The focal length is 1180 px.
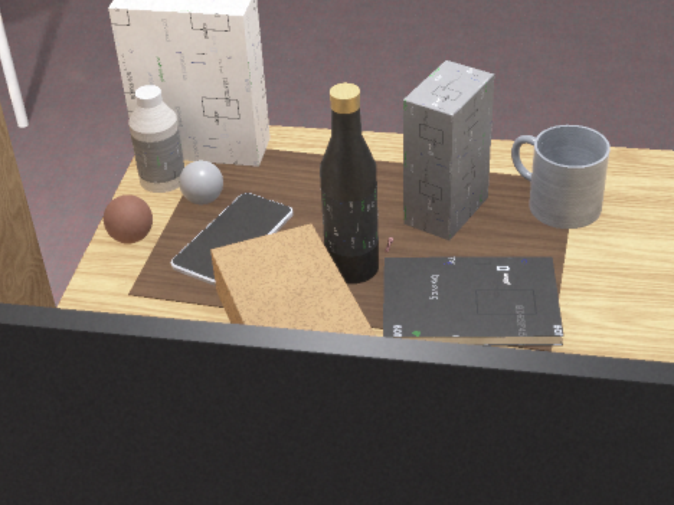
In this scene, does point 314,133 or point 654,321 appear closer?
point 654,321

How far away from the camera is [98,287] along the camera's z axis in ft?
4.323

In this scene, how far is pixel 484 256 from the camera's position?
132.7cm

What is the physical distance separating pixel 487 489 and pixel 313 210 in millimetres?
618

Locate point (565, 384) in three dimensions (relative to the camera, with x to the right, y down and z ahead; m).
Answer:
(0.148, 0.086, 0.762)

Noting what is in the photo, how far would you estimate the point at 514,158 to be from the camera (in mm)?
1399

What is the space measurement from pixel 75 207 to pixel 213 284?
1.585 meters

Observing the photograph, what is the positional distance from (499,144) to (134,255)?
18.95 inches

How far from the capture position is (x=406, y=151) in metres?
1.308

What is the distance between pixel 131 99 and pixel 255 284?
1.186ft

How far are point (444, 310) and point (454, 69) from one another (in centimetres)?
27.2

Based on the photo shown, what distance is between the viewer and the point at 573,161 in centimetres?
139.5

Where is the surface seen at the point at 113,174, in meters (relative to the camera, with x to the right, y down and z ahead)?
(-0.551, -0.191, 2.904)

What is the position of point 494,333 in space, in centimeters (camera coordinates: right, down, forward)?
(16.3, 8.3, 121.2)

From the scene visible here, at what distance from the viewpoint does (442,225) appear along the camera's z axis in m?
1.341

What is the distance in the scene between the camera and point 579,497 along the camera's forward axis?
32.73 inches

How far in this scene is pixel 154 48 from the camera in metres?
1.393

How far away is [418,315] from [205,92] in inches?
15.76

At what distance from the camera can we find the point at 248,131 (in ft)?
4.743
